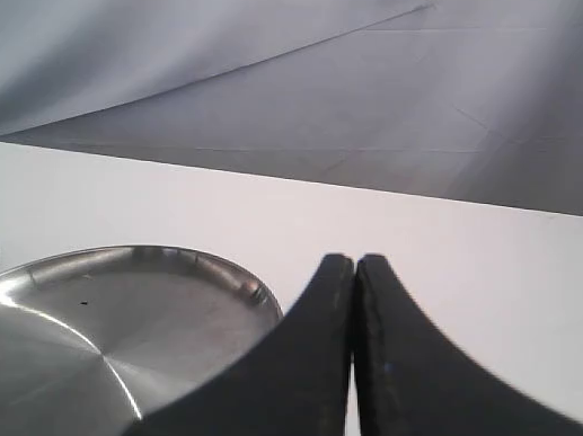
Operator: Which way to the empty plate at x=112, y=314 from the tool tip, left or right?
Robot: left
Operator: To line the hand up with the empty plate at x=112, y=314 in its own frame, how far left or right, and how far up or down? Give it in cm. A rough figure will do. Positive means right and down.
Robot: [-19, 19]
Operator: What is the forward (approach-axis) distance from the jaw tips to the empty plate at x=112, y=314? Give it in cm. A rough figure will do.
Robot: 28
